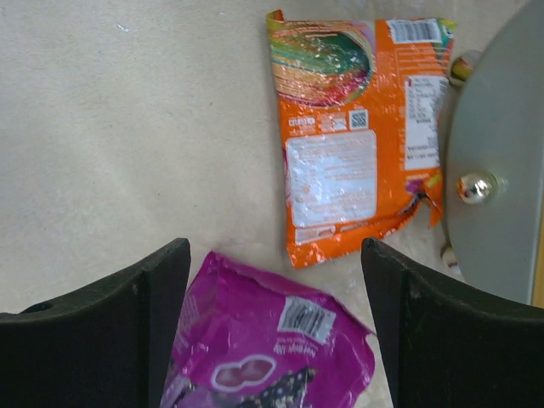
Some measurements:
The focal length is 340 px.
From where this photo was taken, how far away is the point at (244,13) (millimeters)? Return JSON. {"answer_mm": 211}
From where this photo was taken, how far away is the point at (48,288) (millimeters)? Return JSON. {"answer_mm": 221}
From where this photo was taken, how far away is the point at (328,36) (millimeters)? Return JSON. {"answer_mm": 203}
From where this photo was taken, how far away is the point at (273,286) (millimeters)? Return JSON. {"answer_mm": 205}
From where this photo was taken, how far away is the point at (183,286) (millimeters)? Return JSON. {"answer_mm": 139}
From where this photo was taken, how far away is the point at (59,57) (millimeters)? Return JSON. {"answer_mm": 192}
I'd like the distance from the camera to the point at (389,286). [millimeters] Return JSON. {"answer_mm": 113}
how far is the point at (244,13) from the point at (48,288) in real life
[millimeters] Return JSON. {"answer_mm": 222}
